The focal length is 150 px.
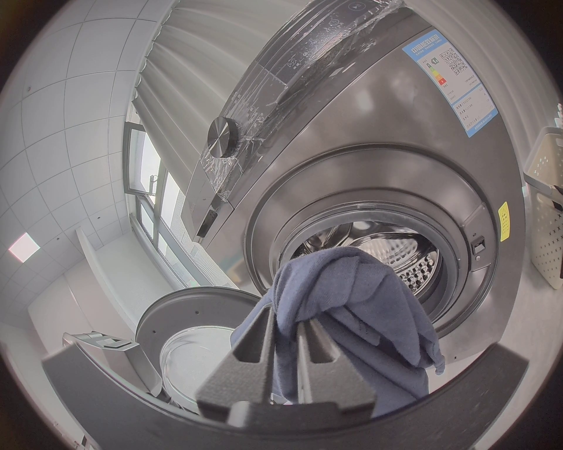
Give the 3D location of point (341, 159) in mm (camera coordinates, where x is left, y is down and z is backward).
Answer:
(-65, -72, -155)

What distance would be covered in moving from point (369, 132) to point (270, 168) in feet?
0.403

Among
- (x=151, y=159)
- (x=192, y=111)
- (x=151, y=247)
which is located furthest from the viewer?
(x=151, y=247)

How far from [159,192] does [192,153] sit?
5.068 feet

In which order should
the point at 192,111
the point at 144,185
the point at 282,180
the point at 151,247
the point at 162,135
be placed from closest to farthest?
1. the point at 282,180
2. the point at 192,111
3. the point at 162,135
4. the point at 144,185
5. the point at 151,247

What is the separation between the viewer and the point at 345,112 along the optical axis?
0.409 feet

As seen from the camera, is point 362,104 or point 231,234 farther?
point 231,234

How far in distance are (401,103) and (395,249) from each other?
1.578ft

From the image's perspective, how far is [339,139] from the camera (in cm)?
14.2

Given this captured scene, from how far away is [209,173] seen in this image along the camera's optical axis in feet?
0.784

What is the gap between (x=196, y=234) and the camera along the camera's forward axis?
343mm

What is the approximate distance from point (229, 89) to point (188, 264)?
2620mm

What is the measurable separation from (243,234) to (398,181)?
250 millimetres

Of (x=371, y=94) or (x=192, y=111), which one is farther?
(x=192, y=111)

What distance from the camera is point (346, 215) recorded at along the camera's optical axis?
180 millimetres

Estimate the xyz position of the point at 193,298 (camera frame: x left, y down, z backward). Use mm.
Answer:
(187, 158, -274)

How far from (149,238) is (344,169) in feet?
13.616

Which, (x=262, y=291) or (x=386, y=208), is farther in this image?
(x=262, y=291)

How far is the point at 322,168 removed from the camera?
169mm

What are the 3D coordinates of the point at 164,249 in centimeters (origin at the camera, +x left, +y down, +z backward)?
(249.1, 54.1, -269.5)

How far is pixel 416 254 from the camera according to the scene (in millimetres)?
385

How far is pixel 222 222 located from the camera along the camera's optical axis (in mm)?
284

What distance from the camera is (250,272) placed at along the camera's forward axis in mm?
327
